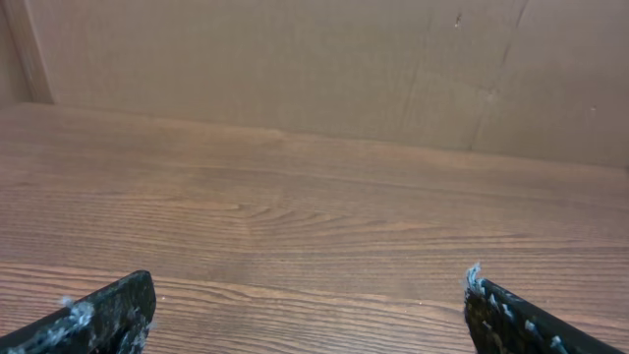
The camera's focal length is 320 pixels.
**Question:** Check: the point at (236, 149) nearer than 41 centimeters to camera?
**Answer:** No.

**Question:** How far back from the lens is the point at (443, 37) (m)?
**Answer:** Approximately 0.533 meters.

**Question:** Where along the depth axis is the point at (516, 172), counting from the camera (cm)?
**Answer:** The depth is 56.7 centimeters.

